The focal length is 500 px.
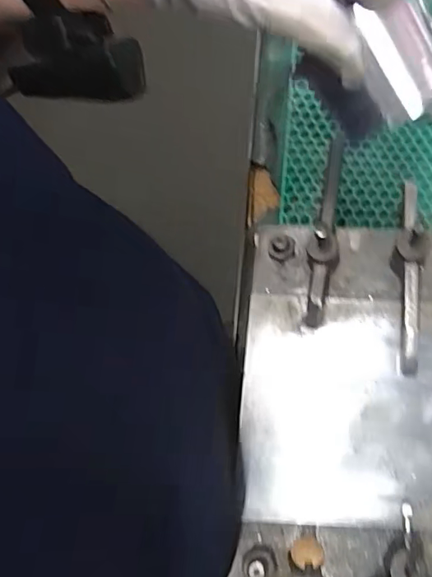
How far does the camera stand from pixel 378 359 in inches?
12.60

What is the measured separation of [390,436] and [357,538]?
67 mm

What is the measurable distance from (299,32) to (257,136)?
0.312 m

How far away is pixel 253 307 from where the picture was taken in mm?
351

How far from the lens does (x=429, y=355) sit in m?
0.312

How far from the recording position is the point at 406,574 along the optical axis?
260 mm

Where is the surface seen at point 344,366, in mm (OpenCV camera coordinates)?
(91, 54, 325)

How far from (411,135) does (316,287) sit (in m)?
0.261

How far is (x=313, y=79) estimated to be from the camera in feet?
0.902

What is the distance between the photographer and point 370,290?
34.4cm

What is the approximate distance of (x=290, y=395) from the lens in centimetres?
32.8

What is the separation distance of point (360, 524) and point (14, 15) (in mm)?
355

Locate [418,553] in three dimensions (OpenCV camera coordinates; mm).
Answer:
(122, 159, 269)

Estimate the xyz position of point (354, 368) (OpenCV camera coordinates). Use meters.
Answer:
(0.097, 0.055, 0.322)

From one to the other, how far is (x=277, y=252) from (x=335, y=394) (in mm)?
110

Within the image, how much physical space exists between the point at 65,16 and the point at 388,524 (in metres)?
0.344

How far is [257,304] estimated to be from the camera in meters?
0.351

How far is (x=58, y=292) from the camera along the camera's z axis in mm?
244
